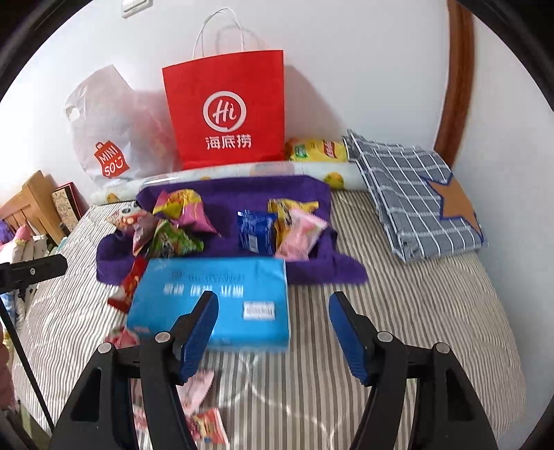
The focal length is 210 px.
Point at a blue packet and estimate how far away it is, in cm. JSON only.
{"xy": [254, 230], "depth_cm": 26.6}
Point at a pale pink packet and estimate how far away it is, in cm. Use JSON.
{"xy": [299, 235], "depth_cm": 25.7}
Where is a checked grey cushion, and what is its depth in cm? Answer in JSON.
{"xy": [415, 197], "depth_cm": 33.2}
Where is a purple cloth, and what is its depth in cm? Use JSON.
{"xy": [228, 204], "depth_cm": 37.4}
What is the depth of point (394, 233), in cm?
29.5
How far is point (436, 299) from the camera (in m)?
0.226
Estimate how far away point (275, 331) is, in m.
0.161
